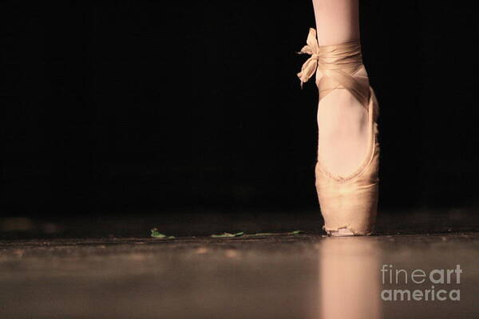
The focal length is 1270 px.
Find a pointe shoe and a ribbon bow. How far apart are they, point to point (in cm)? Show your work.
Pointe shoe: pixel (363, 181), depth ≈ 157.5 cm
Ribbon bow: pixel (311, 60), depth ≈ 163.9 cm
Gap across the image ≈ 16.6 cm
Depth gap = 163.9 - 157.5 = 6.4 cm
Straight-line distance = √(gap across the image² + depth gap²) = √(16.6² + 6.4²) = 17.8 cm
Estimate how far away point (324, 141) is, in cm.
159.1
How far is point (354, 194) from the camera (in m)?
1.573
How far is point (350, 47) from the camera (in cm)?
160.6
